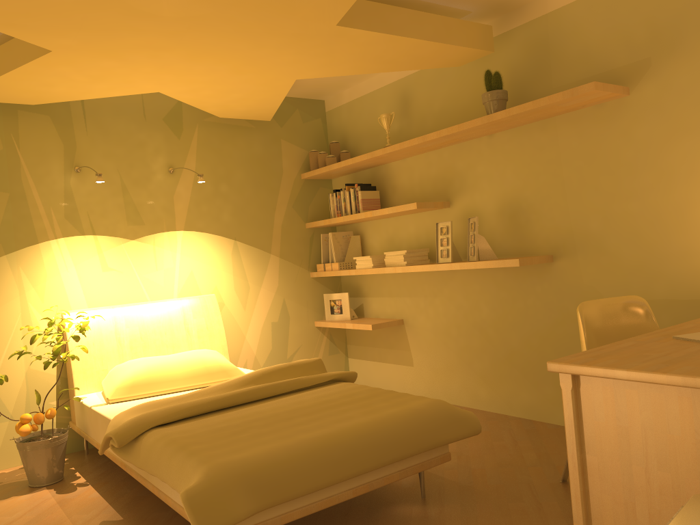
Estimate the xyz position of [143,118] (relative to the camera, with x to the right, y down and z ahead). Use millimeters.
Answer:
(-1426, -992, 4180)

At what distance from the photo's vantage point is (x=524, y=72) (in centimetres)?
347

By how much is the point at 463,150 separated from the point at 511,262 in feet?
3.15

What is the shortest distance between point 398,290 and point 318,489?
2.52m

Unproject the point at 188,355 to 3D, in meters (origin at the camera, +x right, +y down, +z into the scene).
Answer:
(-0.99, 0.57, 3.72)

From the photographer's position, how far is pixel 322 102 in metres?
5.07

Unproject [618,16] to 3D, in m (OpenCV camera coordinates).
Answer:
(1.33, -1.22, 3.00)

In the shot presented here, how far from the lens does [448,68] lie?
12.9ft

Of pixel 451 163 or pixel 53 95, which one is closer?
pixel 53 95

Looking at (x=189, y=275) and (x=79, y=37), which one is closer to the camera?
(x=79, y=37)

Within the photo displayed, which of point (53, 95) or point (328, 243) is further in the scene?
point (328, 243)

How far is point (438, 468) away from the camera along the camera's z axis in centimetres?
296

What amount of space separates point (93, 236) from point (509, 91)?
2.77m

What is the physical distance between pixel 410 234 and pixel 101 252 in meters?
2.10

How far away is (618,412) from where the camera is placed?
1.60 m

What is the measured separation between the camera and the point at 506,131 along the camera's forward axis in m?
3.60

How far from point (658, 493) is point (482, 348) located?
2365 millimetres

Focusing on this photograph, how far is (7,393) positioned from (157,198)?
1.54m

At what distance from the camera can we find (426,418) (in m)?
2.45

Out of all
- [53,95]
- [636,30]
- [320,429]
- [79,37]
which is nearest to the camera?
[320,429]

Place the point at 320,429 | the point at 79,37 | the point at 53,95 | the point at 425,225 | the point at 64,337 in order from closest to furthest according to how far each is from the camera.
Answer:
the point at 320,429, the point at 79,37, the point at 53,95, the point at 64,337, the point at 425,225

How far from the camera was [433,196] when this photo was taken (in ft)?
13.6

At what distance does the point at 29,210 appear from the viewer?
147 inches
